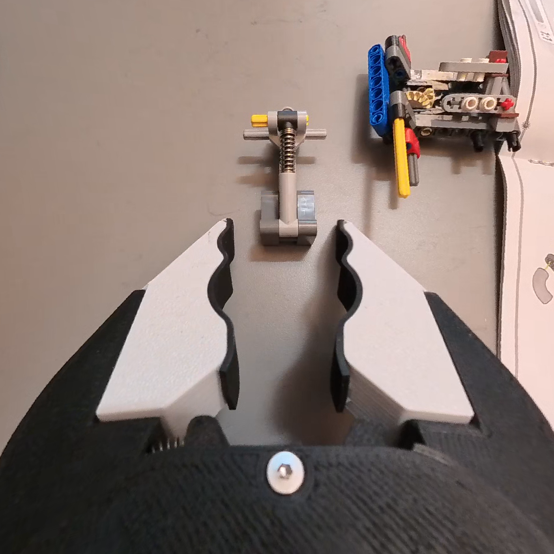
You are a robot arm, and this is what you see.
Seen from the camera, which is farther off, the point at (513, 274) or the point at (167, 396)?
the point at (513, 274)
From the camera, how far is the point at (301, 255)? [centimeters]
15.2 cm
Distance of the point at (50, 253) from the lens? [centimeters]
15.3 cm
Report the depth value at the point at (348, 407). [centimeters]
7.8 cm
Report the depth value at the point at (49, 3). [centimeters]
18.2 cm
